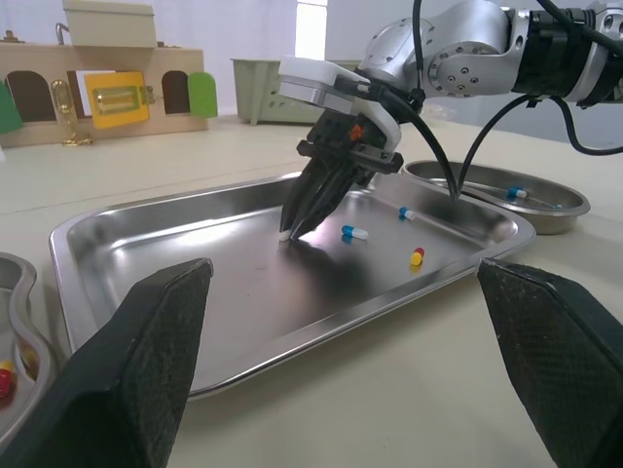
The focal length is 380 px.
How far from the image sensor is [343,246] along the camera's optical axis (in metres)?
0.296

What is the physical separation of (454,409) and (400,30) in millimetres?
265

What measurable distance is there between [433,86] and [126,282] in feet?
0.868

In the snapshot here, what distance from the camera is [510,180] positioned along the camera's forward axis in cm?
42.1

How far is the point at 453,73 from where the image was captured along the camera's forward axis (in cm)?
28.5

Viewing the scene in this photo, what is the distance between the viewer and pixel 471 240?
1.023 feet

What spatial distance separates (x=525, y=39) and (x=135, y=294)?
0.298m

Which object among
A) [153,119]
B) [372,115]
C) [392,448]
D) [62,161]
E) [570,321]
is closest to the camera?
[570,321]

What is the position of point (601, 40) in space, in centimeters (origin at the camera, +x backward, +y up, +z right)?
(-25.1, 12.8, 18.7)

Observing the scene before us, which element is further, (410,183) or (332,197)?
(410,183)

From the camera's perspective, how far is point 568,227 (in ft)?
1.098

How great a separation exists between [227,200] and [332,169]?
0.109 m

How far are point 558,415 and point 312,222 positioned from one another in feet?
0.782

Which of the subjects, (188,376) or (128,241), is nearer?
(188,376)

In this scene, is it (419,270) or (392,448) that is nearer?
(392,448)

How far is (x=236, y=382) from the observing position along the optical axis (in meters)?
0.150

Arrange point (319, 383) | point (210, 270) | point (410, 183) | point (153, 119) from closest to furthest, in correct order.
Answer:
1. point (210, 270)
2. point (319, 383)
3. point (410, 183)
4. point (153, 119)

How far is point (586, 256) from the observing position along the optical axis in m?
0.294

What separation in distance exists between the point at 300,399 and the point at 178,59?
61.6 centimetres

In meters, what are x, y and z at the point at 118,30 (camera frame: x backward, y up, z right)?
(-0.526, 0.285, -0.283)

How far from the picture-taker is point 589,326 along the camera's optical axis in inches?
2.53

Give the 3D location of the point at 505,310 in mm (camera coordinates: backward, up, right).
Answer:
(-88, -18, 43)

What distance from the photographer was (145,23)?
1.764 feet
